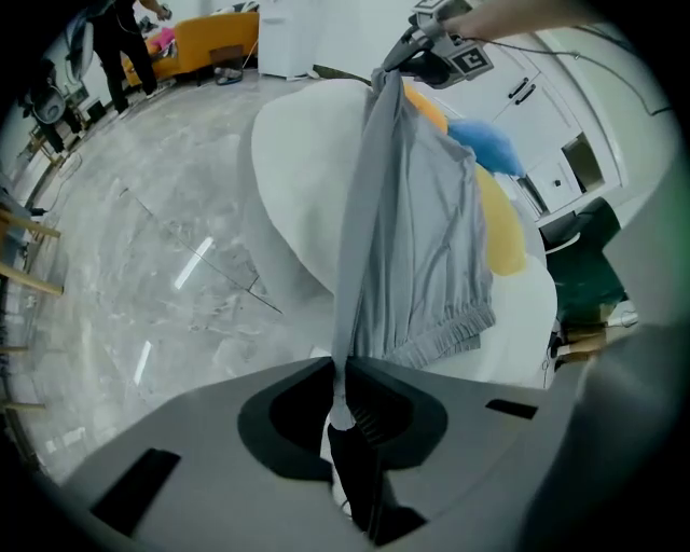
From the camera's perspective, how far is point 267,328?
0.315 metres

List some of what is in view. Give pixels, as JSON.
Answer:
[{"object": "gathered elastic waistband", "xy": [454, 332]}]

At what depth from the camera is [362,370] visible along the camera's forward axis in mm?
83

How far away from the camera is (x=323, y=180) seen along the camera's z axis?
17.0cm

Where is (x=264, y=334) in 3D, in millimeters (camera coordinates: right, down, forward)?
(-160, 122, 311)

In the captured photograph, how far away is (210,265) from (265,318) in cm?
18.0

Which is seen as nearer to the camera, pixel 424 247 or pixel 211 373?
pixel 424 247

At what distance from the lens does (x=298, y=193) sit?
16.6cm

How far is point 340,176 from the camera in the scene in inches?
6.78

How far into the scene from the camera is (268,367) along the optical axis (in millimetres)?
297

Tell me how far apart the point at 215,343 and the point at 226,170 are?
47.7 centimetres

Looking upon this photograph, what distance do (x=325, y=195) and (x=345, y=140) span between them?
97mm

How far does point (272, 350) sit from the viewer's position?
0.306m

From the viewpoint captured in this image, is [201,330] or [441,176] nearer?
[441,176]

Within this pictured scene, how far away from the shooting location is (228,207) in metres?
0.351

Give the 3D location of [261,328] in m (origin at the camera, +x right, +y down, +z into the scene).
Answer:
(-0.168, 0.109, 0.312)

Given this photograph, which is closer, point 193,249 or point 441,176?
point 441,176

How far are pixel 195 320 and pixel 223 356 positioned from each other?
0.331 ft
